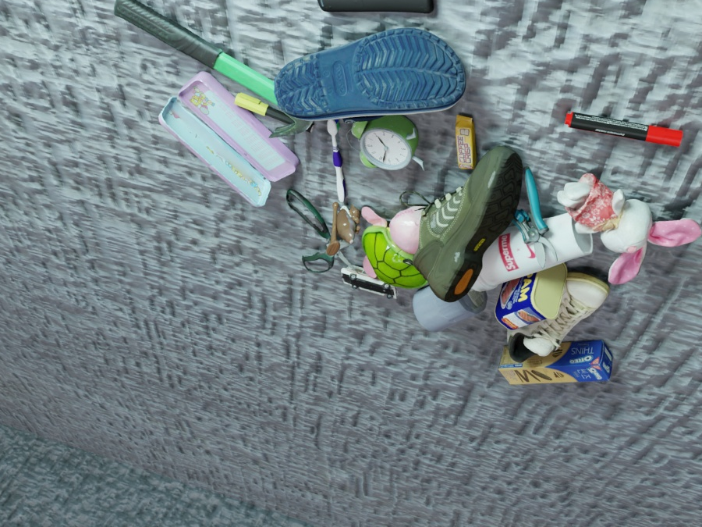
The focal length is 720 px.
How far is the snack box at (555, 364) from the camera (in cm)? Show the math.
Edge pixels: (498, 365), (612, 360)
Physical span parallel to the image plane: about 21.5 cm
Span in pixels = sqrt((612 - 498)^2 + (365 - 360)^2) = 114 px
Distance = focal length * physical span / span in pixels = 720 * 21.5 / 114 = 135.8 cm
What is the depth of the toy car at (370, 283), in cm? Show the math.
Edge pixels: (341, 268), (393, 298)
Physical span parallel to the image plane: about 11.1 cm
Span in pixels = sqrt((393 - 341)^2 + (298 - 268)^2) = 60 px
Distance = focal length * physical span / span in pixels = 720 * 11.1 / 60 = 133.2 cm
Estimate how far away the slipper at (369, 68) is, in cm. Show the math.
Edge pixels: (273, 80), (464, 67)
Physical span parallel to the image plane: about 25.1 cm
Span in pixels = sqrt((464 - 273)^2 + (80 - 67)^2) = 191 px
Distance = focal length * physical span / span in pixels = 720 * 25.1 / 191 = 94.6 cm
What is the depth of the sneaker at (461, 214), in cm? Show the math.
Edge pixels: (513, 149), (430, 287)
Physical span parallel to the image plane: about 23.7 cm
Span in pixels = sqrt((513 - 430)^2 + (287 - 149)^2) = 161 px
Distance = focal length * physical span / span in pixels = 720 * 23.7 / 161 = 106.0 cm
